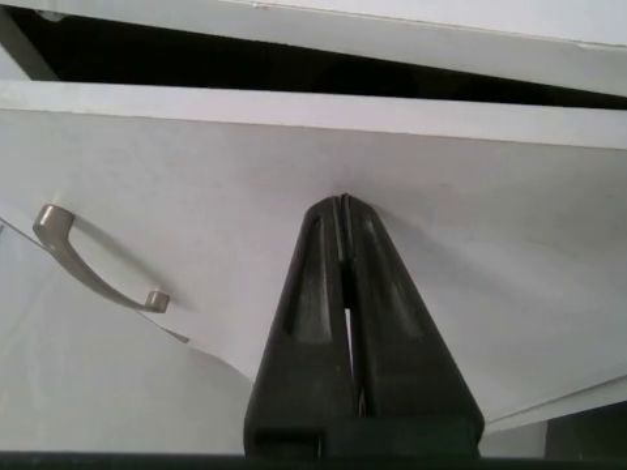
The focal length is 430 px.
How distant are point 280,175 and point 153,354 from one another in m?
0.962

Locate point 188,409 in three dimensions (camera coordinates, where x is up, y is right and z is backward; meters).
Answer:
(-0.374, -0.269, -0.915)

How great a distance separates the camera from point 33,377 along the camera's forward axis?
0.984 m

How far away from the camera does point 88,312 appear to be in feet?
3.415

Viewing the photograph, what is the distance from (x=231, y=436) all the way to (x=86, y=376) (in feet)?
1.226

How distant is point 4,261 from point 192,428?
70.9 centimetres

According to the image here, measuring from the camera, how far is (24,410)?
955 mm

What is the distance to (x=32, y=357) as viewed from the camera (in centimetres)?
100.7

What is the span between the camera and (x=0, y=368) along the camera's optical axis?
3.292 ft

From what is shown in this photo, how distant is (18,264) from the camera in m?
1.127

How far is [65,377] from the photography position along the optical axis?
976 millimetres

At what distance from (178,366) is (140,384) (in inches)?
3.61

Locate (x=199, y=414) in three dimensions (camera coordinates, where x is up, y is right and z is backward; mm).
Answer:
(-383, -245, -909)

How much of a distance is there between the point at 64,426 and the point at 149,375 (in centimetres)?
20.7

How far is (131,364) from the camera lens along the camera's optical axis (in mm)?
973

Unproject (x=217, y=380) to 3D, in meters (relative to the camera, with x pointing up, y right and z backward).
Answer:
(-0.318, -0.211, -0.934)

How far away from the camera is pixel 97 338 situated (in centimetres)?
100.9

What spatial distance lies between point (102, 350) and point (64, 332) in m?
0.117
